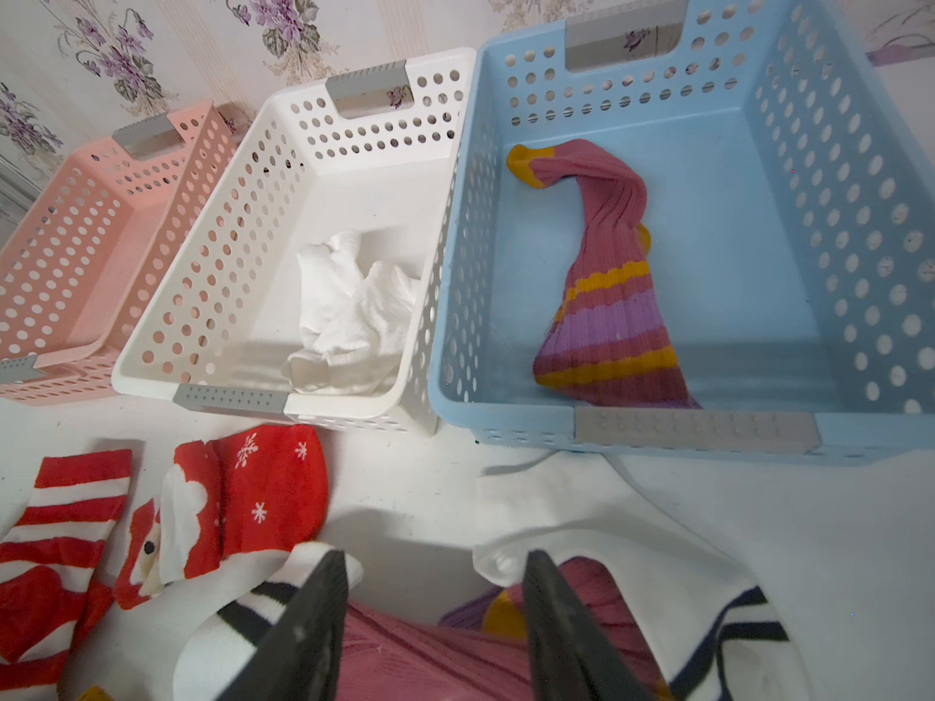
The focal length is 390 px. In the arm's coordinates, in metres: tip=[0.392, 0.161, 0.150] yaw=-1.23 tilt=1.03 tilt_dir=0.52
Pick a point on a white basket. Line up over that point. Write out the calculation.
White basket: pixel (321, 173)
Going straight down, the gripper lands at: (499, 588)
Gap right in the image ≈ -0.167 m
Gap up in the image ≈ 0.372 m
Image right, in the arm's axes = (cos(yaw), sin(yaw)) = (cos(-1.23), sin(-1.23)) = (0.334, -0.942)
Image up, in the arm's axes = (-sin(yaw), cos(yaw)) = (0.942, 0.334)
Move = gap right × image right + gap up × image up = -0.167 × (0.334, -0.942) + 0.372 × (0.942, 0.334) = (0.295, 0.282) m
New position = tip + move = (0.392, 0.161) + (0.295, 0.282) = (0.687, 0.443) m
Length of the move = √(0.295² + 0.282²) = 0.408 m
Lined up before the move (within 0.02 m)? 0.408 ≥ 0.02, so no
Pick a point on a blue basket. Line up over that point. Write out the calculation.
Blue basket: pixel (819, 259)
Going straight down, the gripper lands at: (499, 588)
Gap right in the image ≈ 0.195 m
Gap up in the image ≈ 0.153 m
Image right, in the arm's axes = (cos(yaw), sin(yaw)) = (cos(-1.23), sin(-1.23)) = (0.334, -0.942)
Image up, in the arm's axes = (-sin(yaw), cos(yaw)) = (0.942, 0.334)
Move = gap right × image right + gap up × image up = 0.195 × (0.334, -0.942) + 0.153 × (0.942, 0.334) = (0.209, -0.133) m
New position = tip + move = (0.392, 0.161) + (0.209, -0.133) = (0.601, 0.028) m
Length of the move = √(0.209² + (-0.133)²) = 0.248 m
Lined up before the move (within 0.02 m)? 0.248 ≥ 0.02, so no
